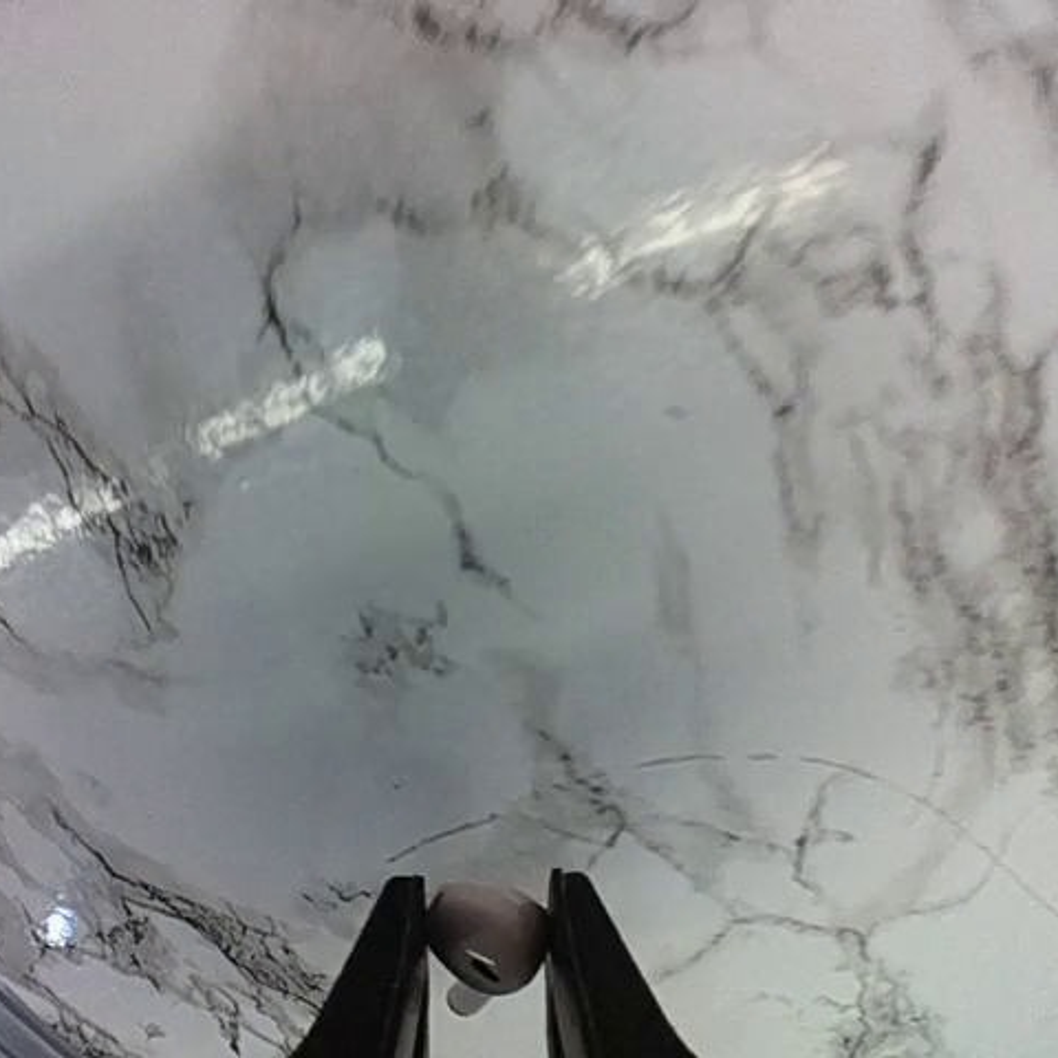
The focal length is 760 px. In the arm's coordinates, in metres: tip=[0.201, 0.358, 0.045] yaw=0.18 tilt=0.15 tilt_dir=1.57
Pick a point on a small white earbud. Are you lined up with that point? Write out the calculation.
Small white earbud: pixel (488, 931)
Spot straight below the gripper: (490, 908)
Error right in the image ≈ -0.001 m
Error up in the image ≈ 0.005 m, after correcting for the viewing angle (in raw pixels, the point is below the landing spot)
Image right, in the arm's axes = (cos(yaw), sin(yaw)) = (cos(0.18), sin(0.18)) = (0.984, 0.179)
Image up, in the arm's axes = (-sin(yaw), cos(yaw)) = (-0.179, 0.984)
Move = error right × image right + error up × image up = -0.001 × (0.984, 0.179) + 0.005 × (-0.179, 0.984) = (-0.002, 0.005) m
Goal = tip + move = (0.201, 0.358) + (-0.002, 0.005) = (0.199, 0.363) m
Length of the move = √((-0.002)² + 0.005²) = 0.005 m
Lined up (within 0.02 m)? 0.005 < 0.02, so yes
